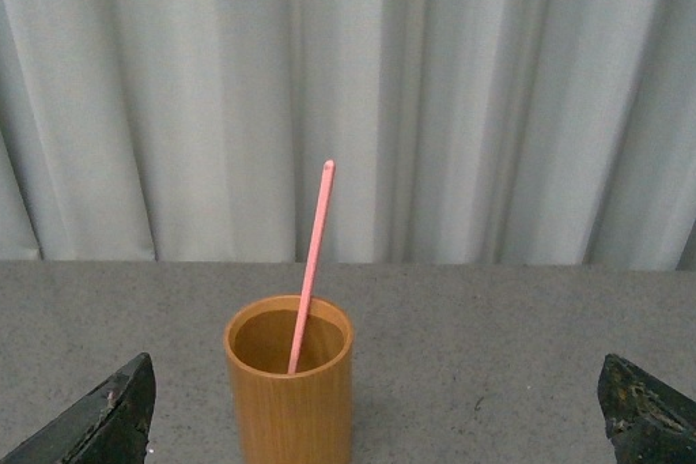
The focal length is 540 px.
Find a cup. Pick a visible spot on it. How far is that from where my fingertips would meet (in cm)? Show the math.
Where the fingertips would meet: pixel (364, 369), depth ≈ 10.0 cm
Cup: pixel (292, 417), depth ≈ 32.8 cm
Ahead = object depth − fingertip depth = 32.8 − 10.0 = 22.8 cm
Right of the fingertips ≈ -2.6 cm
Down from the fingertips ≈ 8.1 cm
Distance = √(ahead² + right² + down²) = √(22.8² + (-2.6)² + 8.1²) = 24.3 cm
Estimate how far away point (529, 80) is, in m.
0.60
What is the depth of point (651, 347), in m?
0.53
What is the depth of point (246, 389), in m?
0.33
